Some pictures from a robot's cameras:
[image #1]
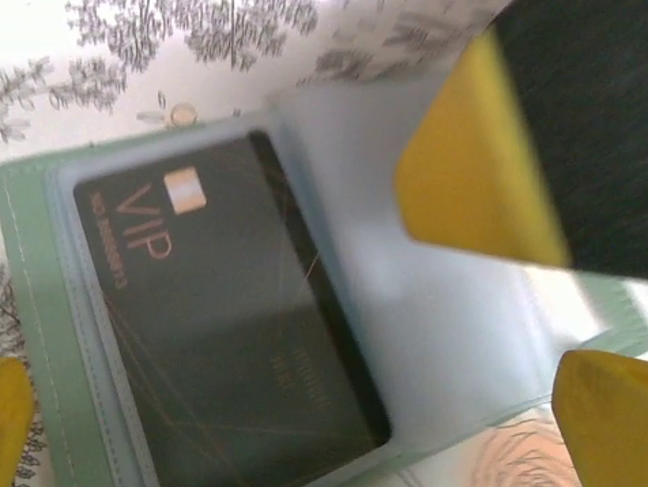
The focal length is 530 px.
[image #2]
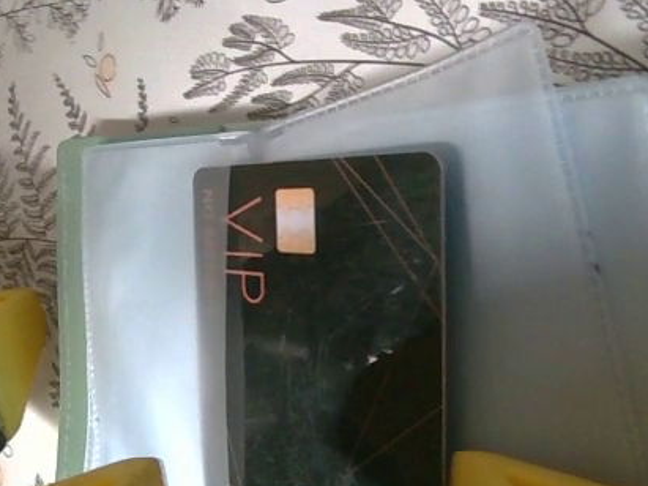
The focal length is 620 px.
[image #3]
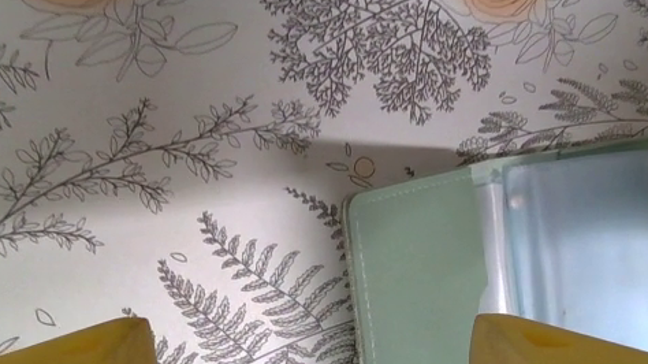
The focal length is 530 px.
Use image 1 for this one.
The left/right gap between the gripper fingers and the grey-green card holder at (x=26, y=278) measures 6.5 cm left.
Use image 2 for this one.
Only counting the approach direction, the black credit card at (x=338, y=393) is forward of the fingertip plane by 1.2 cm.
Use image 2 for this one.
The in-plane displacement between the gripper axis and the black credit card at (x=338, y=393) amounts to 0.5 cm right and 0.7 cm up.
